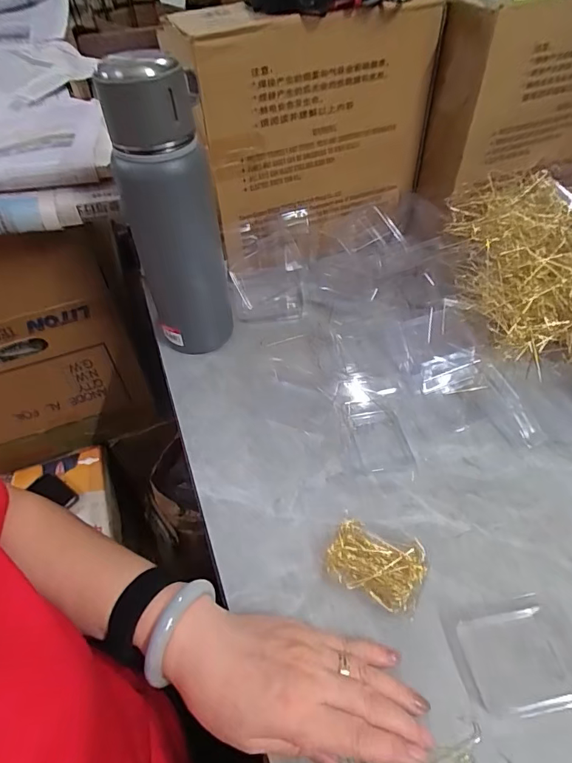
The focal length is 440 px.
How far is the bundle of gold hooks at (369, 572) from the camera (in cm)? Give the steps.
Endpoints: (327, 546), (422, 585)
Real span ~ 8.0 cm
Span in pixels = sqrt((422 - 327)**2 + (585 - 546)**2) = 103 px
Distance = focal length * real span / span in pixels = 440 * 8.0 / 103 = 34.2 cm
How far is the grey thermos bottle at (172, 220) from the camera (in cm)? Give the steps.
Endpoints: (131, 51), (206, 353)
Real span ~ 30.1 cm
Span in pixels = sqrt((206 - 131)**2 + (353 - 51)**2) = 311 px
Distance = focal length * real span / span in pixels = 440 * 30.1 / 311 = 42.6 cm
